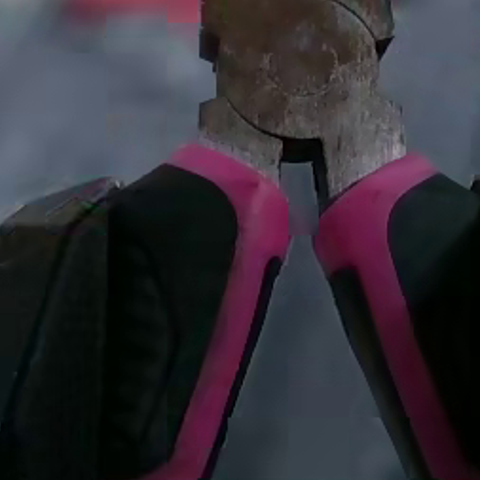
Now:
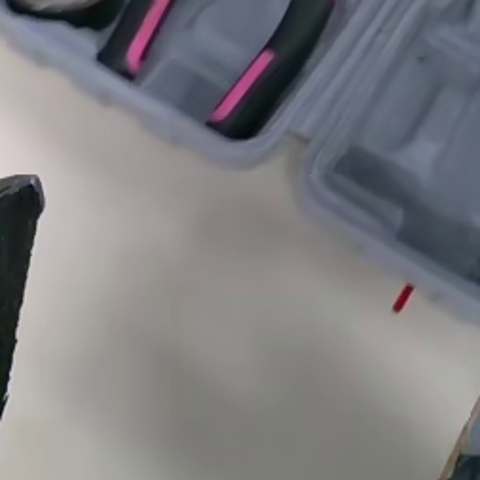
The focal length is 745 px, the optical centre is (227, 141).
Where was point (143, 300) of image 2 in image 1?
out of view
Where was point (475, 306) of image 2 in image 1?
out of view
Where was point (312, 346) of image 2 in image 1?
out of view
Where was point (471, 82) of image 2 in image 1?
out of view
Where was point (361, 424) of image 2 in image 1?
out of view
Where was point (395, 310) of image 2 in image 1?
out of view
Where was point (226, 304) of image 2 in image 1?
out of view
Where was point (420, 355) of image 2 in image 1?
out of view
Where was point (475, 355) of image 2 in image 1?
out of view
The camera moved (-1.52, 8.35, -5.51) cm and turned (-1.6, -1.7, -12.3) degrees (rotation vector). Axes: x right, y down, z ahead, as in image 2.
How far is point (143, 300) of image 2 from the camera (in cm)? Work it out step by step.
In image 1: out of view, so can't triangulate
Depth ~ 20.9 cm
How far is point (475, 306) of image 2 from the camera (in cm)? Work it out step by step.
In image 1: out of view, so can't triangulate
Depth ~ 19.9 cm
